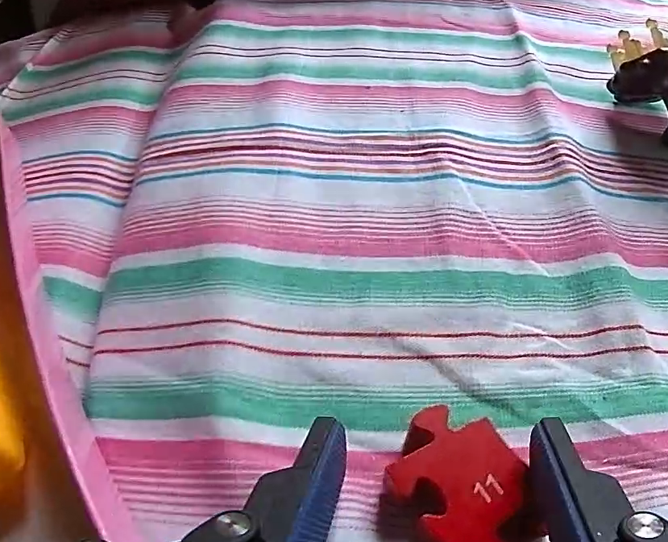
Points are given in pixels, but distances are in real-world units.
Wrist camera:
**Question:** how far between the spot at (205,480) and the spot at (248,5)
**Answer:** 291 millimetres

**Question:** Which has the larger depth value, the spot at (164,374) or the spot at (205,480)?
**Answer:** the spot at (164,374)

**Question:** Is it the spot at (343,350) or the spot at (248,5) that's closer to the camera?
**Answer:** the spot at (343,350)

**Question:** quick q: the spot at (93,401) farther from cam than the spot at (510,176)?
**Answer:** no

